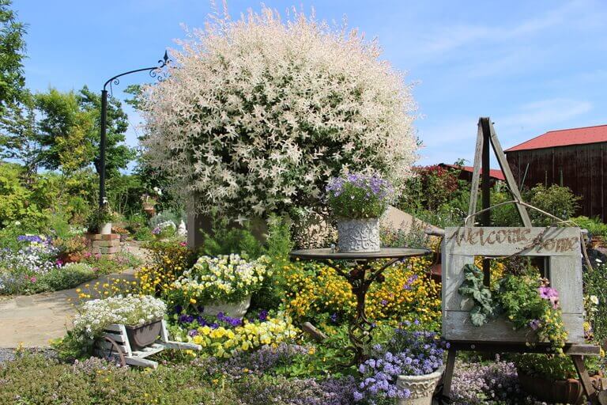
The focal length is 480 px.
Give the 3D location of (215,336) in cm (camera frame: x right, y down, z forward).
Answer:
(-68, 103, 373)

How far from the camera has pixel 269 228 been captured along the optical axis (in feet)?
17.3

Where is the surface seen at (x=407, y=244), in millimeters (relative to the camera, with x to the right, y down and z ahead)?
(1301, 519, 6059)

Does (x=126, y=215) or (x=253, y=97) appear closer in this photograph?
(x=253, y=97)

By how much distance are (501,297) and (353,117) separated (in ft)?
10.2

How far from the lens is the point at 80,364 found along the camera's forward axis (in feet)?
11.4

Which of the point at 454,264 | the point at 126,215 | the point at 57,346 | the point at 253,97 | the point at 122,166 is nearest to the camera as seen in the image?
the point at 454,264

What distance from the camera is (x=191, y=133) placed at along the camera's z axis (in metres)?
5.12

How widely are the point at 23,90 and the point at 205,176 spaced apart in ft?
52.1

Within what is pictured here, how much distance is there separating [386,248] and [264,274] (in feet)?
4.72

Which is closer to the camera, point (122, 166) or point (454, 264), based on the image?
point (454, 264)

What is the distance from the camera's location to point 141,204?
20219mm

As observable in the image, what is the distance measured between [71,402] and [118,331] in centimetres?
74

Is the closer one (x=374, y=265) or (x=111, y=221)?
(x=374, y=265)

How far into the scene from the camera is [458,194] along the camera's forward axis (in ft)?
39.4

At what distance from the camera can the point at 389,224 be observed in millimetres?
7152

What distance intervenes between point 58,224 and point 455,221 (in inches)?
318

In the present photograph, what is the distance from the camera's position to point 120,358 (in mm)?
3609

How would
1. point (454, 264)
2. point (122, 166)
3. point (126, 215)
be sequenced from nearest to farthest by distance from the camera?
point (454, 264)
point (126, 215)
point (122, 166)

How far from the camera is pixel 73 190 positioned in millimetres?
18422

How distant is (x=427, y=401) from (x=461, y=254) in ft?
2.77

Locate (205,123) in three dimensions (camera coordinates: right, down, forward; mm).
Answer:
(-1057, -845, 5199)

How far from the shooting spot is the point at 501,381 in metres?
3.30
